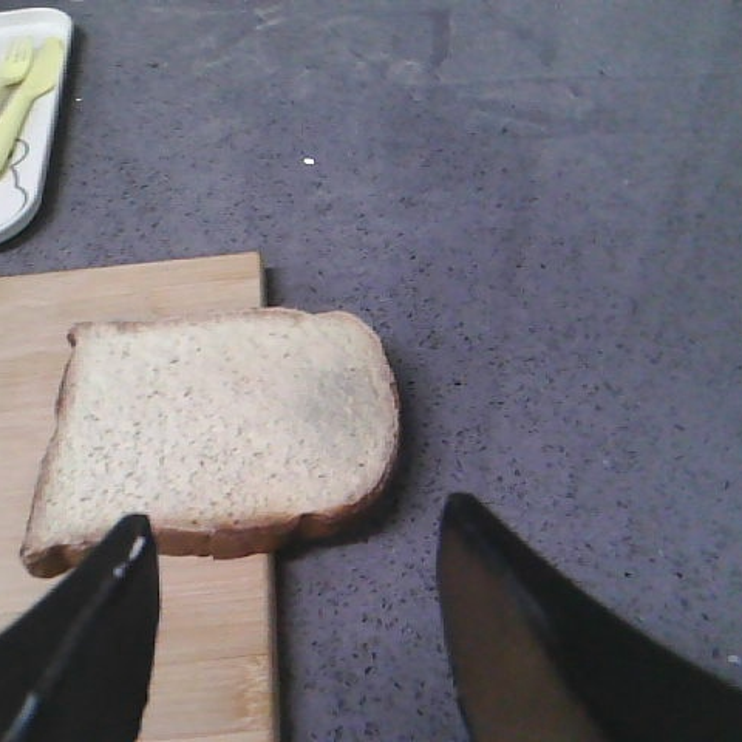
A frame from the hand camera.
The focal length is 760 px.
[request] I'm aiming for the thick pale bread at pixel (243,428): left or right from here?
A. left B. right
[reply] A
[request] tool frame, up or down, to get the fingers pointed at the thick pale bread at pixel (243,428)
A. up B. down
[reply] B
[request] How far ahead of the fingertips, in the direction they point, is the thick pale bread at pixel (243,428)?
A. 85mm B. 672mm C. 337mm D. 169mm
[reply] D
